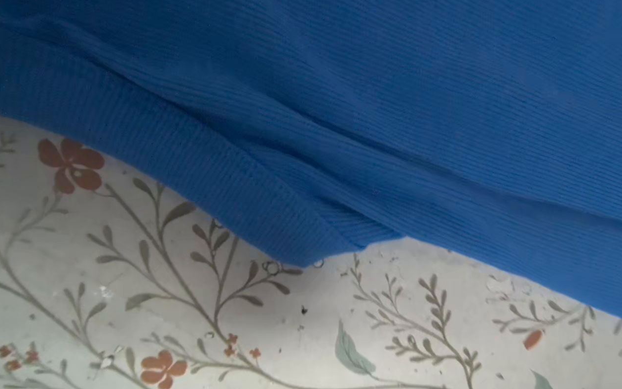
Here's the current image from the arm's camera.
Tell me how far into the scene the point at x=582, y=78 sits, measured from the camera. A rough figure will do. I'd estimate 0.13 metres.
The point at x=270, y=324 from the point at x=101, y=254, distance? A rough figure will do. Best guess: 0.07 metres.
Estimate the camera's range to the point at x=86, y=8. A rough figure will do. Roughly 0.11 metres.
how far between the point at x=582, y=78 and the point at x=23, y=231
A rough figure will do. Estimated: 0.21 metres.
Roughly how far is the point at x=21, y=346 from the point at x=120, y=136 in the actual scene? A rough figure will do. Around 0.08 metres, point to point.
